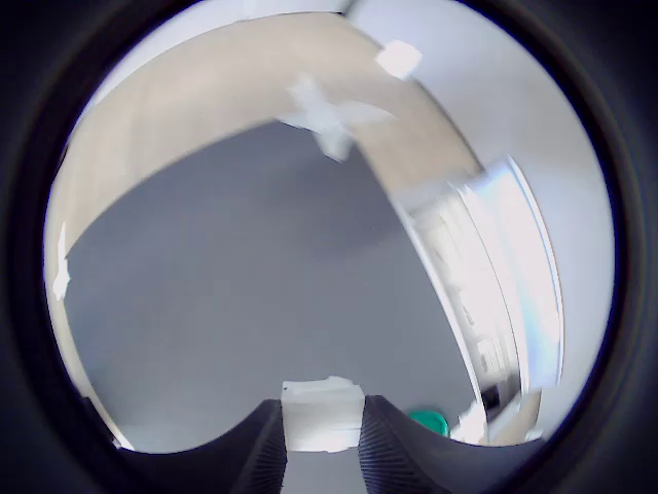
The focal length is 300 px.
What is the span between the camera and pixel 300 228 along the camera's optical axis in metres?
0.216

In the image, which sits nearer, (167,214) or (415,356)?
(167,214)

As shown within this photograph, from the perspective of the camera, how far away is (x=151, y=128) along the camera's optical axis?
0.203 metres

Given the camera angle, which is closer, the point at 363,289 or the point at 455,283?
the point at 363,289

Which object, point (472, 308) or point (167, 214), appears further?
point (472, 308)

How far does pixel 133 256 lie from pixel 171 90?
20.5cm

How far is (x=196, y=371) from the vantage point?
0.176m

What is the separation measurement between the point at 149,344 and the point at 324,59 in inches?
13.90

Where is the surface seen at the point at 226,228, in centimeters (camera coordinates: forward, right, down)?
(20.4, -7.8, -1.9)

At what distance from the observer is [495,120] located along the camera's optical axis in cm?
20.8

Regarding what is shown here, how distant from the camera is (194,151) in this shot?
0.210m

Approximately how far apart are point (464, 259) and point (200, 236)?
23.7 cm

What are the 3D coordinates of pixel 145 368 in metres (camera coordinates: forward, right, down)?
(0.162, -0.155, 0.094)

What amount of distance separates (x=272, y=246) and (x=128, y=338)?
0.157m

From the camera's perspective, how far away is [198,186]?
0.205 meters

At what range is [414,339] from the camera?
21.8cm

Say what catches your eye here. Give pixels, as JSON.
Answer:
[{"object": "white terminal", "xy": [322, 414]}]

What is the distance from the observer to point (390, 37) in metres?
0.253
